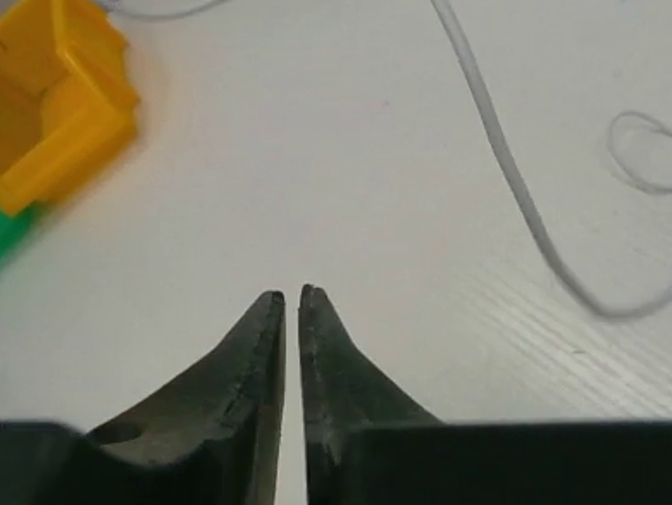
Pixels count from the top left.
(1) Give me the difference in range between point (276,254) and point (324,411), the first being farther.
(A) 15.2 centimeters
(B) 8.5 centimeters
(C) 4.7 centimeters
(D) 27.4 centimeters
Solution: D
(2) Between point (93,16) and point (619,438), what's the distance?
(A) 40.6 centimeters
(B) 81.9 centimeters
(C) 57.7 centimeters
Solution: C
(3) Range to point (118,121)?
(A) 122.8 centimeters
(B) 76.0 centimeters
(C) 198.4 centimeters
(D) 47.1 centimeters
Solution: D
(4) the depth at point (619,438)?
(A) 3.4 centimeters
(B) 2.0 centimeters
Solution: A
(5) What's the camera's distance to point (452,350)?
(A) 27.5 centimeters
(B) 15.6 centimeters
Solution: A
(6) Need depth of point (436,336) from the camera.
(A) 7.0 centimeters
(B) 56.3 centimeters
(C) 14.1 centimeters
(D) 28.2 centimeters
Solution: D
